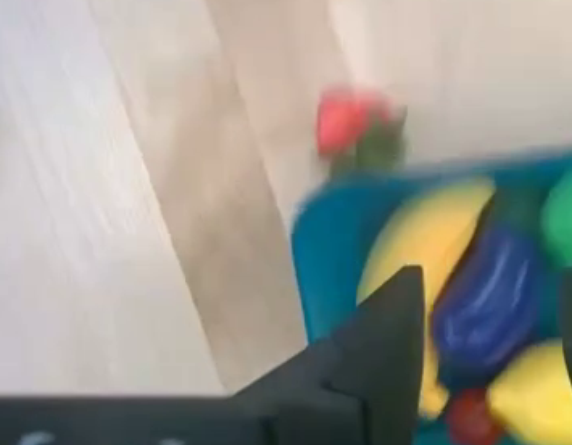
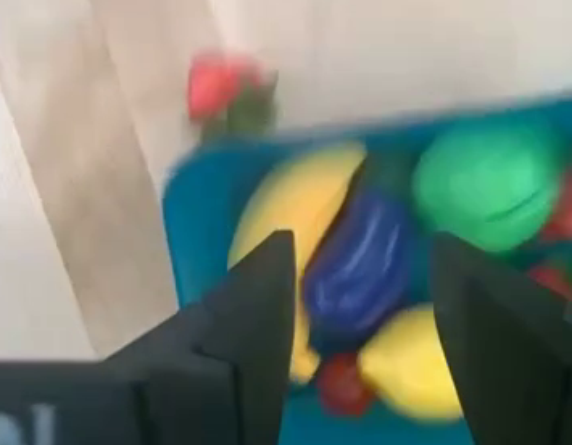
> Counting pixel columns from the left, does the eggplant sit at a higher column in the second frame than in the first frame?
no
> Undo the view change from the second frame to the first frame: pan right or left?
right
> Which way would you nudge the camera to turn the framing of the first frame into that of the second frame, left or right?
right
